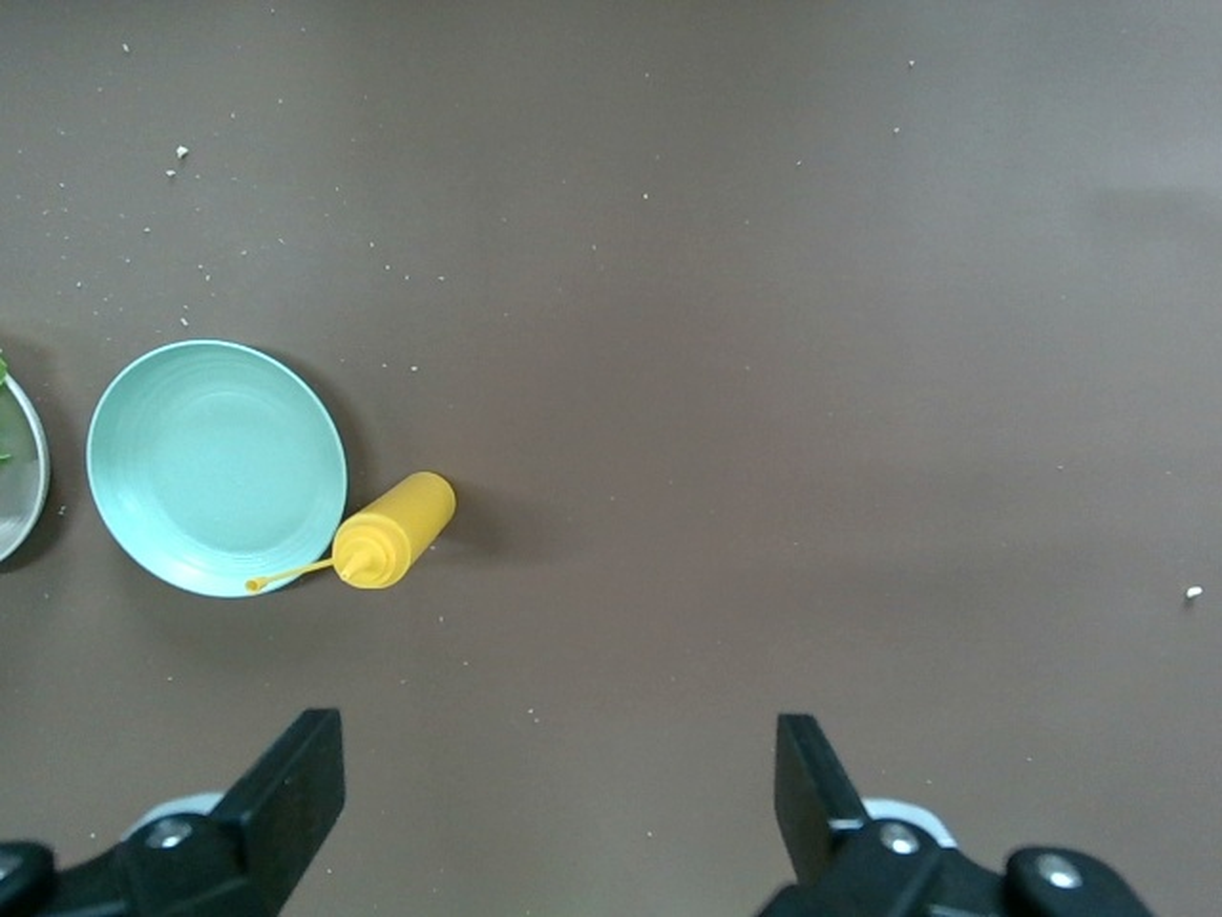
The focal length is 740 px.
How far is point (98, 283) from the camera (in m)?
0.556
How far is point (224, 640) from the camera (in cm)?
60.8
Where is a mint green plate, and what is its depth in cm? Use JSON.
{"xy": [214, 453], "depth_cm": 57.4}
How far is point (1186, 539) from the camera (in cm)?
58.1
